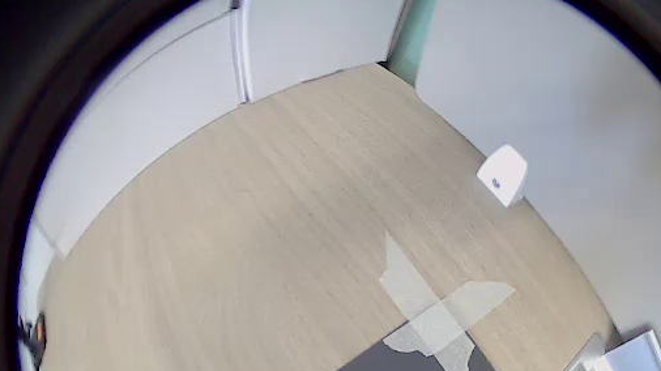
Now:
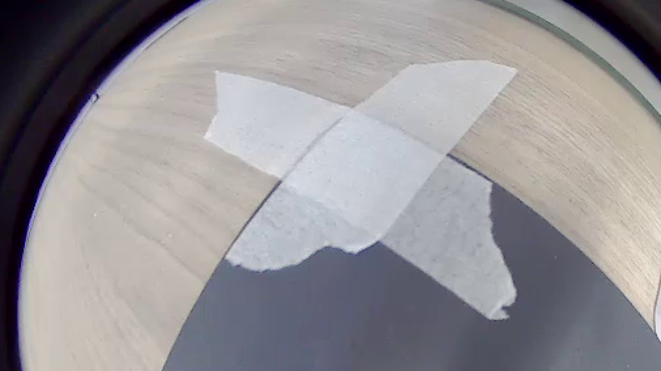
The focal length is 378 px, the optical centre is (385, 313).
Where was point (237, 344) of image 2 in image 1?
[378, 369]
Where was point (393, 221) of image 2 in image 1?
[440, 349]
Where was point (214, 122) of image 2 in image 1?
[385, 274]
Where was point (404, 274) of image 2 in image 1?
[437, 367]
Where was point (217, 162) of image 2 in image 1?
[385, 298]
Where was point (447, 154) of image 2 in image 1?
[465, 331]
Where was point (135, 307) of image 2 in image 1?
[332, 338]
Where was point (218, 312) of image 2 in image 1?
[375, 357]
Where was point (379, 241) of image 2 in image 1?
[433, 354]
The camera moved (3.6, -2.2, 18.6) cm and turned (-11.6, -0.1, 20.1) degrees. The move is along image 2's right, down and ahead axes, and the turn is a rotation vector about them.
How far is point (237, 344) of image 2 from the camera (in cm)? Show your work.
Match in image 1: (378, 369)
Lens distortion: too large to triangulate
Estimated depth ~ 8.2 cm
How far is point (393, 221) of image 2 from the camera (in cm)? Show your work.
Match in image 1: (440, 349)
Lens distortion: small
Without the rotation = (440, 349) rotated by (11.6, 0.1, -20.1) degrees = (437, 252)
Parallax in x = 437 - 393 = 44 px
Pixels from centre = 437 - 385 = 52 px
Depth = (focal length * move right - pixels from centre * move ahead) / parallax = (378 * 3.6 - 52 * 18.6) / 44 = (1360.8 - 967.2) / 44 = 393.6 / 44 = 8.9 cm
